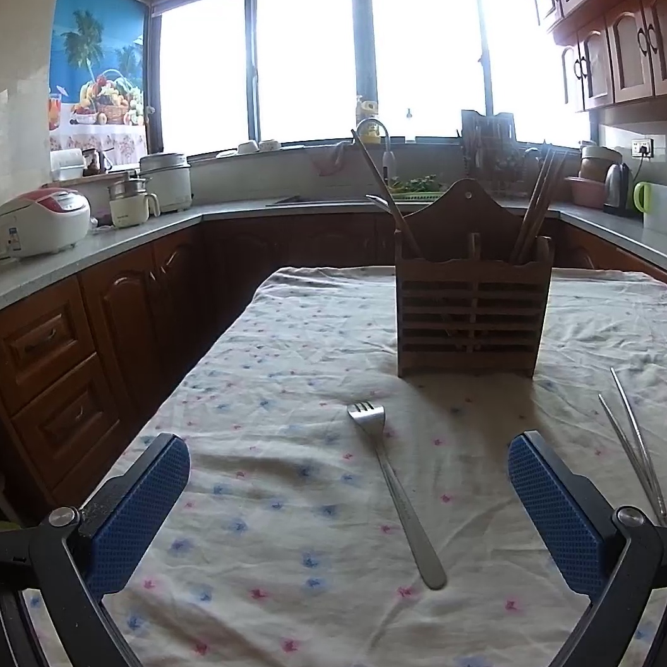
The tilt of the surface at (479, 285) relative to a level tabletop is 89°.
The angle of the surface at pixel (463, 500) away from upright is 90°.
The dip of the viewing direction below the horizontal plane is 25°.
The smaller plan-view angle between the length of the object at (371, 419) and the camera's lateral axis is 77°.
